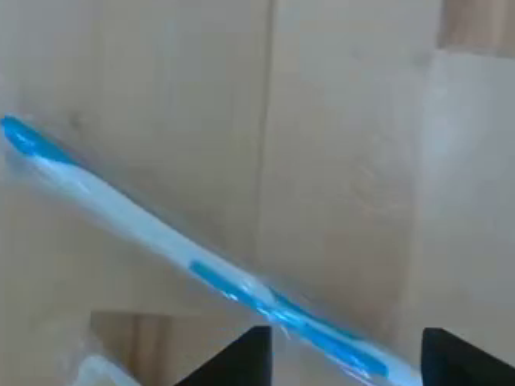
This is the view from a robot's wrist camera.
> distance left right from fingers to the whitish toothbrush at <352, 351>?
right by 0.4 centimeters
> Vertically, in the gripper's view, how far is the whitish toothbrush at <352, 351> from the jaws' center line?
down by 1.8 centimeters
> How far ahead of the fingertips, in the direction they point, is the whitish toothbrush at <352, 351>?
2.8 centimeters
